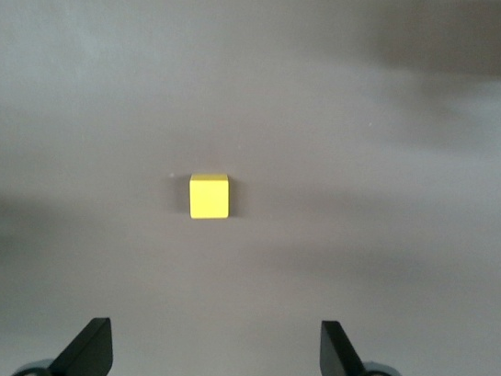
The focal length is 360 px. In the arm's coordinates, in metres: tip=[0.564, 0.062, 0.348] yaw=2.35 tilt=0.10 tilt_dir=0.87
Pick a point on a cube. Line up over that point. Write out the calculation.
Cube: at (209, 198)
Going straight down, the gripper lands at: (230, 188)
Gap right in the image ~ -0.027 m
Gap up in the image ~ -0.004 m
Image right, in the arm's axes = (cos(yaw), sin(yaw)) = (cos(2.35), sin(2.35)) = (-0.703, 0.711)
Image up, in the arm's axes = (-sin(yaw), cos(yaw)) = (-0.711, -0.703)
Move = gap right * image right + gap up * image up = -0.027 * (-0.703, 0.711) + (-0.004) * (-0.711, -0.703) = (0.022, -0.016) m
Target = tip + move = (0.564, 0.062) + (0.022, -0.016) = (0.586, 0.046) m
Length of the move = sqrt(0.022**2 + (-0.016)**2) = 0.027 m
Lined up before moving (within 0.02 m)? 0.027 >= 0.02, so no
